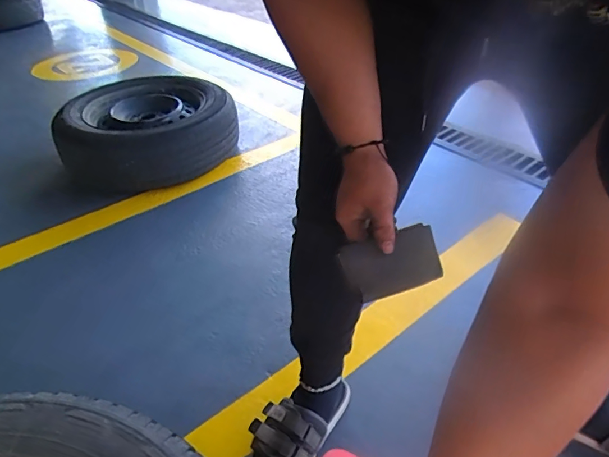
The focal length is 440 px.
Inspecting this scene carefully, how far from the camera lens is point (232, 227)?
1.35 meters

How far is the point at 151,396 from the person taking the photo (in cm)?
91.8

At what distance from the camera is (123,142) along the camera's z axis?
1.45 metres

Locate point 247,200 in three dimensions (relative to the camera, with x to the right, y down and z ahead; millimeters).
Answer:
(-192, -95, 1471)

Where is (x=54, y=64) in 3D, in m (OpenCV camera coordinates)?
(-1.410, -0.921, 2.477)

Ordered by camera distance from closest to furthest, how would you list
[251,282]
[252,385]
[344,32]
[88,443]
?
1. [344,32]
2. [88,443]
3. [252,385]
4. [251,282]

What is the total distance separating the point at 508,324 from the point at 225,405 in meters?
0.70

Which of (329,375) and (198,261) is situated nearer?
(329,375)

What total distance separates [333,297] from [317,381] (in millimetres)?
175

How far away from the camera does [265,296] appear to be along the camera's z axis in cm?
111.7

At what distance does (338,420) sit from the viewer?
0.86m

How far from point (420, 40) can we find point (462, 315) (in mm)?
639

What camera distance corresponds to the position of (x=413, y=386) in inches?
36.10

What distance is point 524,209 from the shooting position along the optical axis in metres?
1.62

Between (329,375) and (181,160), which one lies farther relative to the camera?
(181,160)

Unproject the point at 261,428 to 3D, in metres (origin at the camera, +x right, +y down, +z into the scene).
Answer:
(-0.077, 0.357, 0.787)

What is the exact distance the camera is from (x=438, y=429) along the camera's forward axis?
1.332 feet

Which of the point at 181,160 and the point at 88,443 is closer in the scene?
the point at 88,443

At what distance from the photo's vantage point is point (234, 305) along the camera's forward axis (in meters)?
1.09

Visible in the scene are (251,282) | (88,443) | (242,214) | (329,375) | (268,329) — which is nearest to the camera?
(88,443)

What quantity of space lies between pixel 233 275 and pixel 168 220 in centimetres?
32.6

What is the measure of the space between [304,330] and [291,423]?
0.16 metres

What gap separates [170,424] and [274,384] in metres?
0.22
